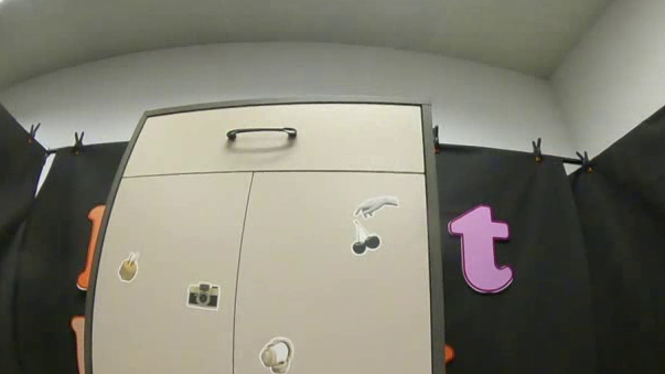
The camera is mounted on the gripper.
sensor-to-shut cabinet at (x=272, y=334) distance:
401 mm
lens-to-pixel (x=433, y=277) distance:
432 mm
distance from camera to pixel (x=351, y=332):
399 mm
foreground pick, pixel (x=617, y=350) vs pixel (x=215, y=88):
pixel (x=617, y=350)
